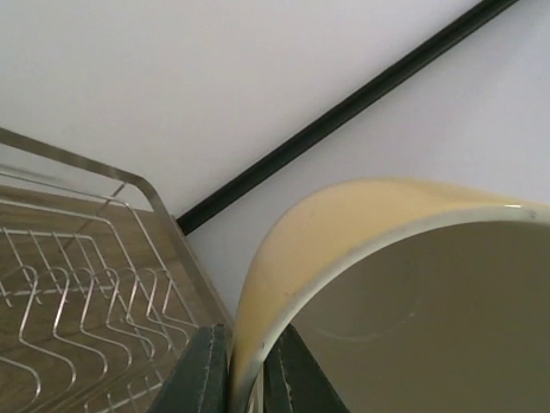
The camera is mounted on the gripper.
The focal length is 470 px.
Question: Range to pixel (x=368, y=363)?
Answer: Approximately 15.3 cm.

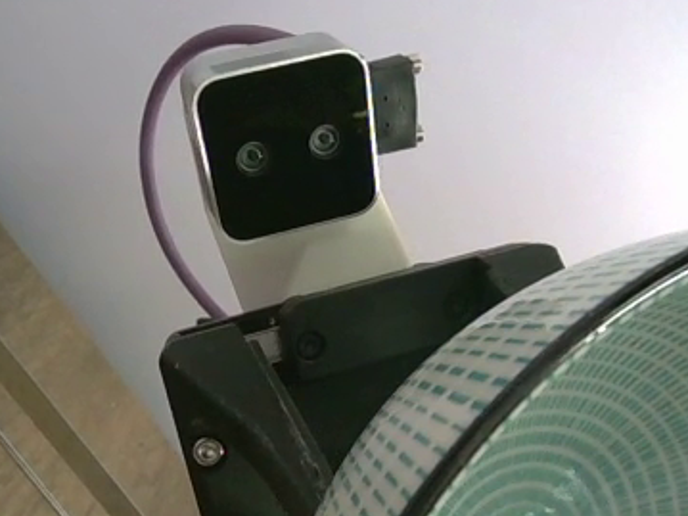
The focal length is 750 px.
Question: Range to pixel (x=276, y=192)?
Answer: Approximately 18.5 cm.

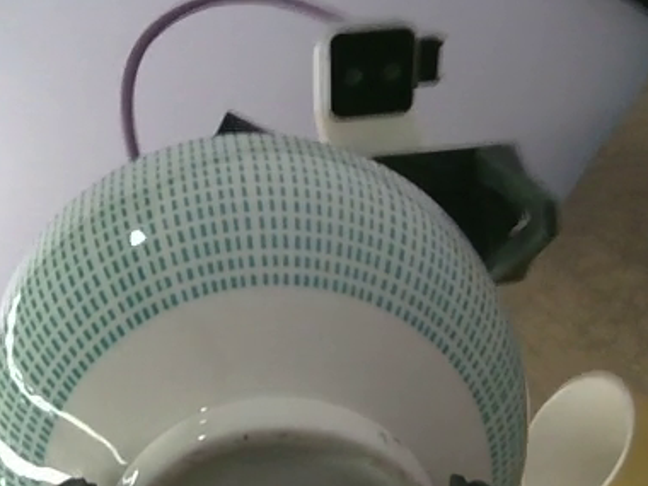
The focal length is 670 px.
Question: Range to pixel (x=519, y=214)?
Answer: Approximately 26.6 cm.

